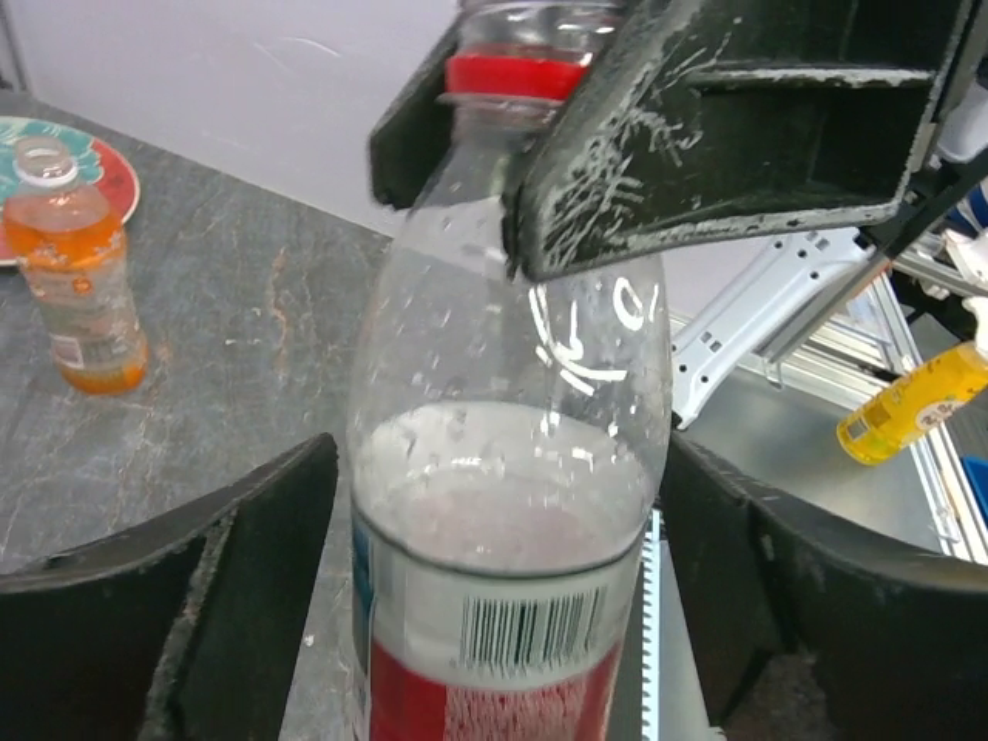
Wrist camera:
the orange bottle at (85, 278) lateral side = Left
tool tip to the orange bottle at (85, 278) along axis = 0.223 meters
